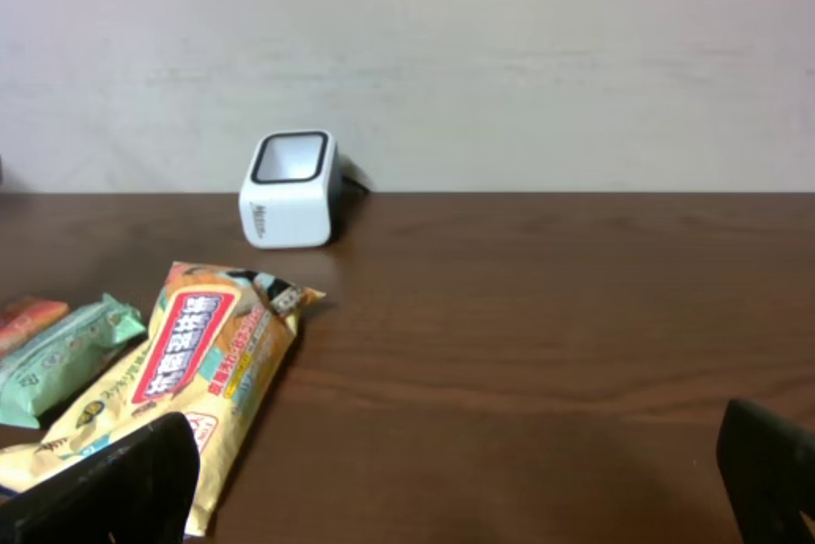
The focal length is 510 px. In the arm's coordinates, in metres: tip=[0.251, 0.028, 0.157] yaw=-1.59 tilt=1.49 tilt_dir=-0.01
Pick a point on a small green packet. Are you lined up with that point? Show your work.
Small green packet: at (33, 379)
Going straight down, the gripper lands: below the image
Error right in the image ≈ -0.271 m
Error up in the image ≈ 0.177 m
Image right, in the arm's axes = (cos(yaw), sin(yaw)) = (cos(-1.59), sin(-1.59)) = (-0.019, -1.000)
Image up, in the arm's axes = (-sin(yaw), cos(yaw)) = (1.000, -0.019)
Move = error right × image right + error up × image up = -0.271 × (-0.019, -1.000) + 0.177 × (1.000, -0.019) = (0.182, 0.268) m
New position = tip + move = (0.251, 0.028) + (0.182, 0.268) = (0.433, 0.296) m
Length of the move = √(0.182² + 0.268²) = 0.324 m
Lined up (within 0.02 m)? 0.324 ≥ 0.02, so no
